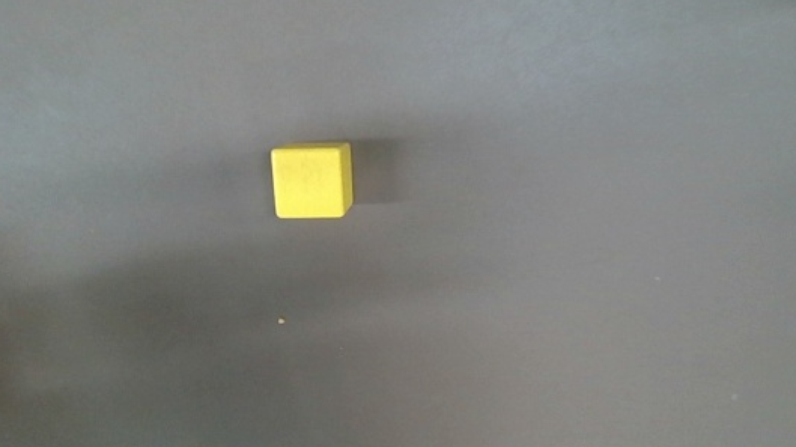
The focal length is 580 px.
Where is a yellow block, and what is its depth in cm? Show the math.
Location: (313, 170)
Edges: (312, 143), (312, 217)
Size in the image = 217 − 143 = 74 px
Actual size ≈ 5.2 cm
Depth = focal length × actual size ÷ size in the image = 580 × 5.2 ÷ 74 = 40.8 cm
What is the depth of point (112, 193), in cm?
47.9
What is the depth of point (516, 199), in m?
0.46
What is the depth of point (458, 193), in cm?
46.1
